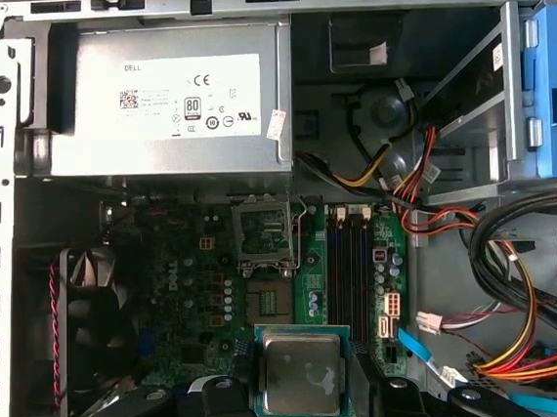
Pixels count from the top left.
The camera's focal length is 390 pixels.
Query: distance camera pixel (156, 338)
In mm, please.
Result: 340
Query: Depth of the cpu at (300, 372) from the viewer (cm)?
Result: 15.3
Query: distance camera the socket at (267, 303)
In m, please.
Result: 0.335
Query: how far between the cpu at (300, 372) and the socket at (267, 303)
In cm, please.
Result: 18.3
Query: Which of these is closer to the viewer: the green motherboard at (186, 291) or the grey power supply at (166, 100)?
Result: grey power supply
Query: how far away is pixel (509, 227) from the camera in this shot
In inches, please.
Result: 11.2
